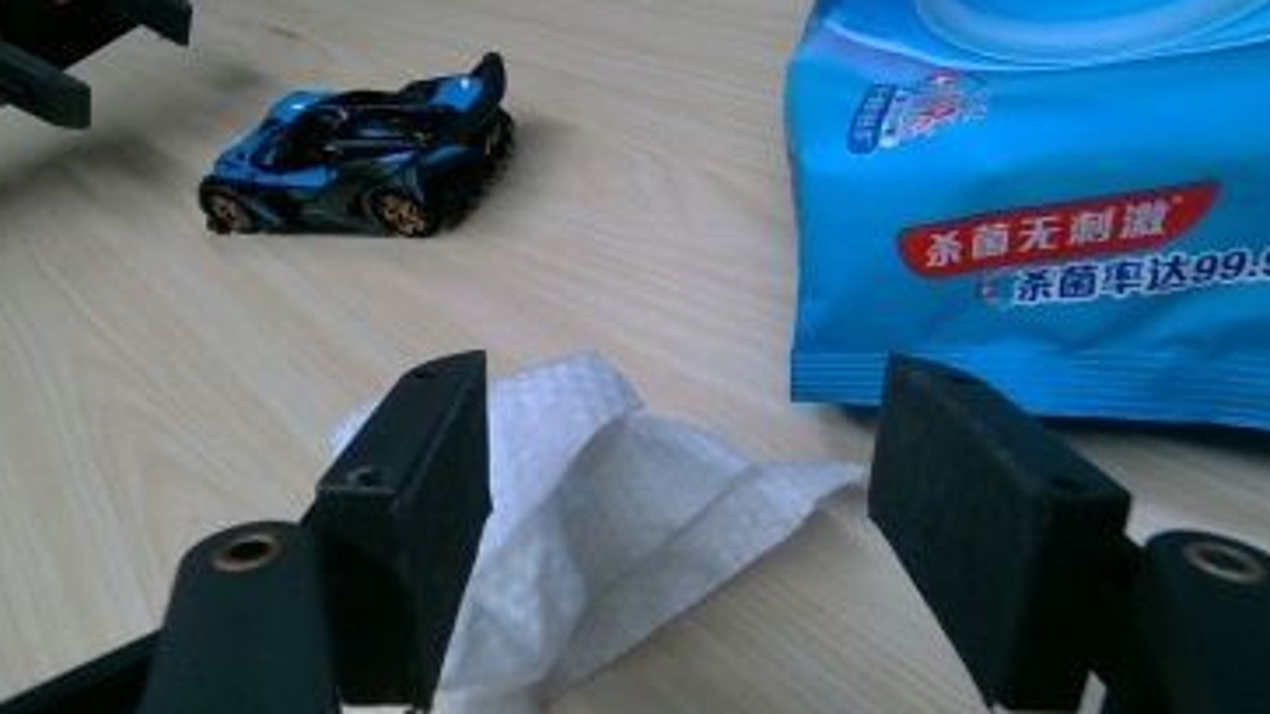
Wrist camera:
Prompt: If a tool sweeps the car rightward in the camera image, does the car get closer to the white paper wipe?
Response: yes

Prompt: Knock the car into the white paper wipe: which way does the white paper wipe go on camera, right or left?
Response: right

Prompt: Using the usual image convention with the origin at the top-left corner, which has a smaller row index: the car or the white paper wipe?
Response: the car

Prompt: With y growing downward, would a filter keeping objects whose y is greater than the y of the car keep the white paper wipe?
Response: yes

